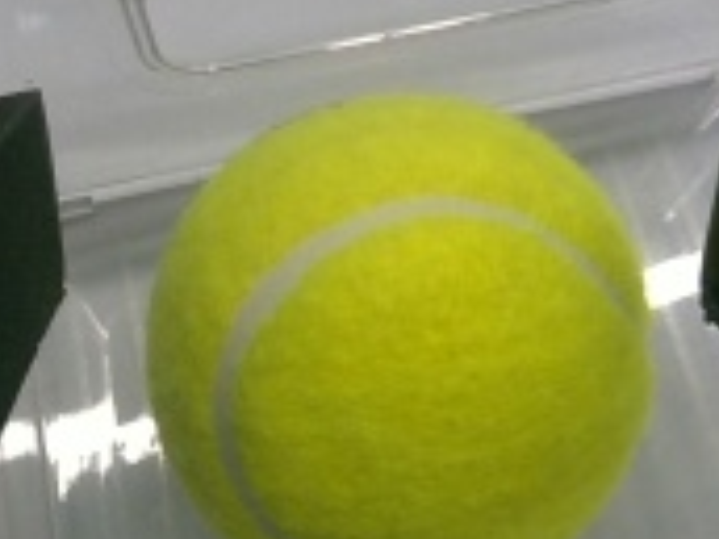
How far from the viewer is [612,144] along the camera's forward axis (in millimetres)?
172

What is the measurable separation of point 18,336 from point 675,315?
0.376 feet

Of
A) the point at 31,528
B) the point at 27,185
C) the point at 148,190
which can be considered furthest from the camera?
the point at 148,190

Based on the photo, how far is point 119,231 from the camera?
0.166 meters

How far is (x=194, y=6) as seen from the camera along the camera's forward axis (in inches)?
6.70

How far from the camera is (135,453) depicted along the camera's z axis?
0.152 metres

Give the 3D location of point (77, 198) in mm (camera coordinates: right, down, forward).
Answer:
(-53, -13, 168)

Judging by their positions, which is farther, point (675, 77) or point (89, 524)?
point (675, 77)

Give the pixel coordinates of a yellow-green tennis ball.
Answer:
(403,344)

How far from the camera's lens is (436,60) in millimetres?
175

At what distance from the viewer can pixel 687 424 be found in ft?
0.513

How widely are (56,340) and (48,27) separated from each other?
0.057 meters

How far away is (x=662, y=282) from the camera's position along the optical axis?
16.5 centimetres

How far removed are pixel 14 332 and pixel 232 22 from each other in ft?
0.315

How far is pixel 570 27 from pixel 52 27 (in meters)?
0.101

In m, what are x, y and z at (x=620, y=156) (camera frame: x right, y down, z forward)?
(0.049, -0.021, 0.172)

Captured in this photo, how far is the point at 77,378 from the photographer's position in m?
0.156

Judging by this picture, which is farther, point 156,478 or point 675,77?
point 675,77
